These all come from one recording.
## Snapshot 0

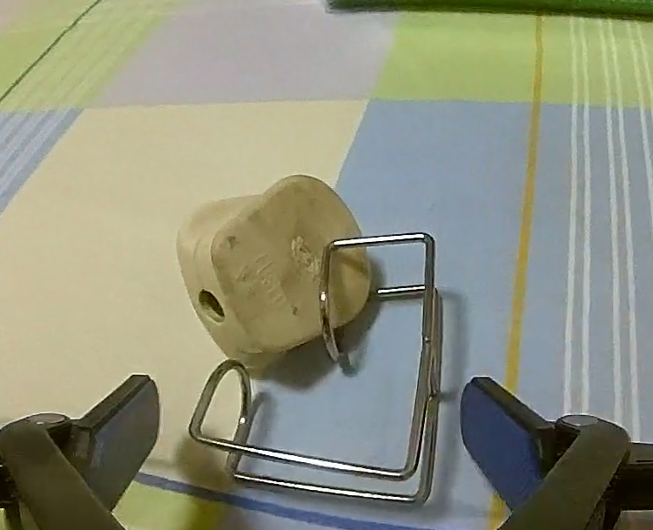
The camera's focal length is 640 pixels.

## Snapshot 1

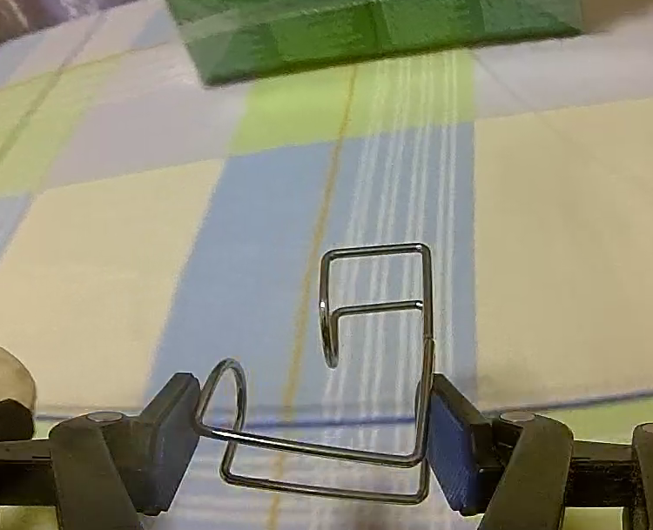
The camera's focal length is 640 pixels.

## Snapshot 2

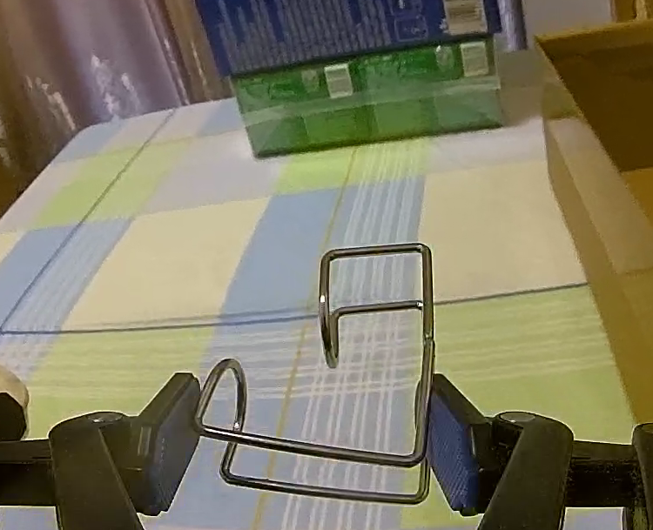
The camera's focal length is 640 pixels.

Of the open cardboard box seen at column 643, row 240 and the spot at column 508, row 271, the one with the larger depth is the spot at column 508, row 271.
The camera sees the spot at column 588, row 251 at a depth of 38.8 centimeters.
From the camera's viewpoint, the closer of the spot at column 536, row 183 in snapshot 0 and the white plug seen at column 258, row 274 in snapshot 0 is the white plug seen at column 258, row 274 in snapshot 0.
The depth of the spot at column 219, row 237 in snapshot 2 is 57.2 centimeters.
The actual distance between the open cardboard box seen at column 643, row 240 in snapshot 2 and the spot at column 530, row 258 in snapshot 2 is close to 20.1 centimeters.
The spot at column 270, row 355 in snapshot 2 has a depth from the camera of 43.2 centimeters.
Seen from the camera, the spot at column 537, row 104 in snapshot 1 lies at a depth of 33.7 centimeters.
